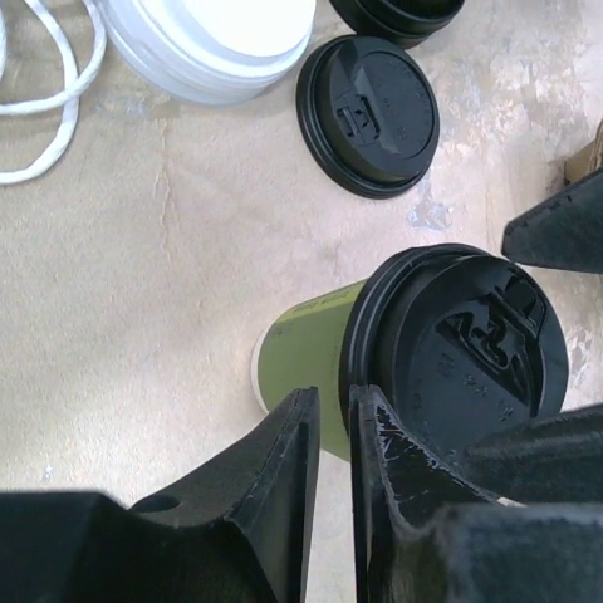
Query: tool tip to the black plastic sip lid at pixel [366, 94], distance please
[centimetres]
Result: The fingertips are 19.5 cm from the black plastic sip lid at pixel [366, 94].
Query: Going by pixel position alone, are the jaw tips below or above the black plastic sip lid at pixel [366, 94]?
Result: The jaw tips appear below the black plastic sip lid at pixel [366, 94] in the photo.
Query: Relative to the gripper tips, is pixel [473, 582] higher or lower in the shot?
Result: In the shot, pixel [473, 582] appears lower than the gripper tips.
